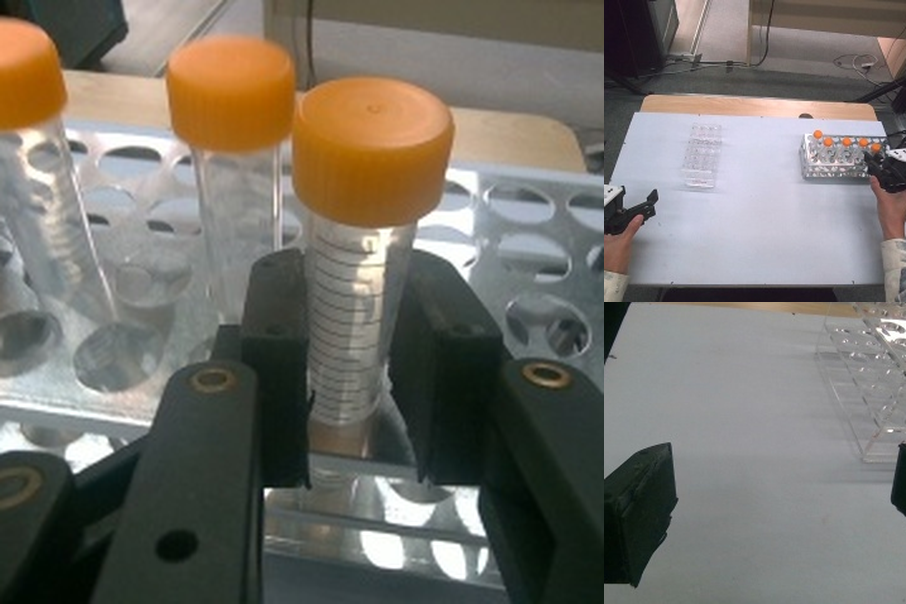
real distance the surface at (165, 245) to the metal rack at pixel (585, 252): 11 cm
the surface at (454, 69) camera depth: 194 cm
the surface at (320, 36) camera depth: 186 cm
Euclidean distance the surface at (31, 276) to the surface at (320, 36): 196 cm
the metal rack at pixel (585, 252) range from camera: 14 cm
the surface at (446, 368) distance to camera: 7 cm
